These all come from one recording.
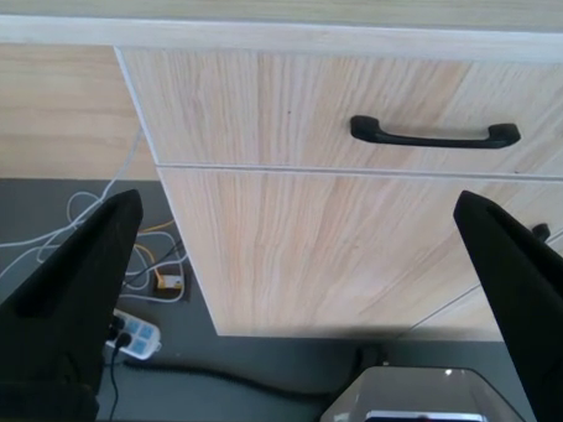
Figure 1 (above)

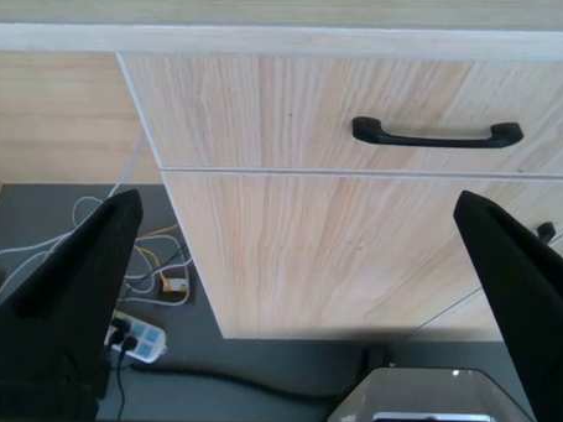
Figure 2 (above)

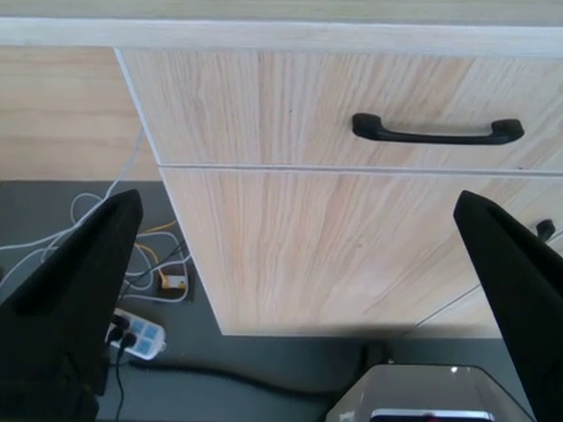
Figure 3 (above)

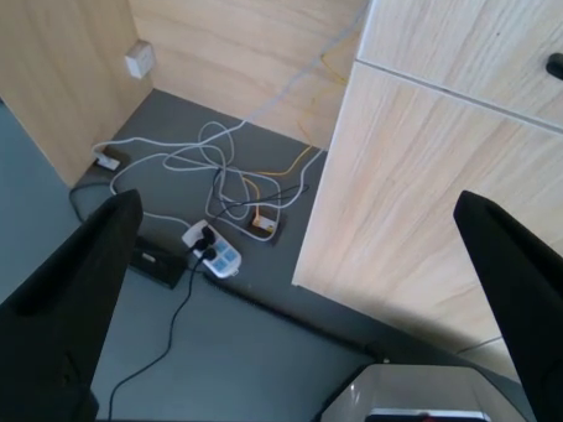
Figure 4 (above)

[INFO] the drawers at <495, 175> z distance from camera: 19 inches
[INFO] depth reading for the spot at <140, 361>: 38 inches
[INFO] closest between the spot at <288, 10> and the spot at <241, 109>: The spot at <288, 10>
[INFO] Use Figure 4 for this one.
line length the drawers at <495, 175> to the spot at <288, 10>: 26 inches
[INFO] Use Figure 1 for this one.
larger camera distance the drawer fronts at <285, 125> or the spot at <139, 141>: The spot at <139, 141>
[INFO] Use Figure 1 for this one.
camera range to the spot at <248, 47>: 10 inches
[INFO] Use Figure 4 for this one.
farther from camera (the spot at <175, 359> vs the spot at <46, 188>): The spot at <46, 188>
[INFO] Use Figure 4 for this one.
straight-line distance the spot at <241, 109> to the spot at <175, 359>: 29 inches
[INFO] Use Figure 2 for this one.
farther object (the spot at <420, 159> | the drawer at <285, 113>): The spot at <420, 159>
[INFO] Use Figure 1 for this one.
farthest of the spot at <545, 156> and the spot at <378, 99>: The spot at <545, 156>
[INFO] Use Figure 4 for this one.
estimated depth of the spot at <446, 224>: 24 inches
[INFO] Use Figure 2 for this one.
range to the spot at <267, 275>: 23 inches
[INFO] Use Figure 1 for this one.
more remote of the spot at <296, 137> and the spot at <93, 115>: The spot at <93, 115>
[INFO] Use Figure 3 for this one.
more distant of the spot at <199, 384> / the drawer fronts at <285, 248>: The spot at <199, 384>
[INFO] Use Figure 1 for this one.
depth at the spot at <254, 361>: 39 inches
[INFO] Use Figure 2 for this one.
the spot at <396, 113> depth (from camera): 12 inches
